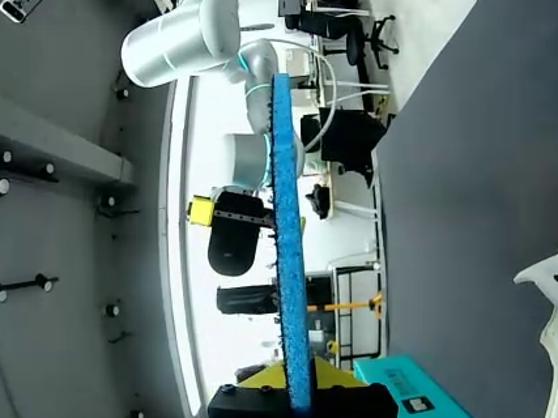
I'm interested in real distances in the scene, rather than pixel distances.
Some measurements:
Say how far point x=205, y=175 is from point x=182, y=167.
About 329 millimeters.
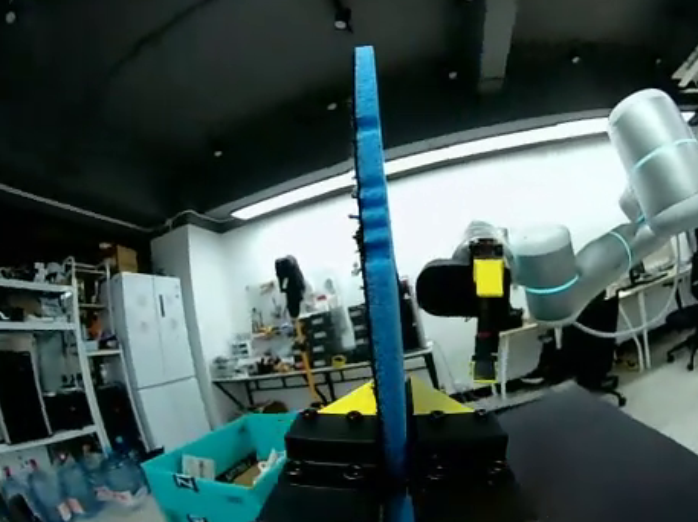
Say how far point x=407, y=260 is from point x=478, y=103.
About 1826 millimeters.
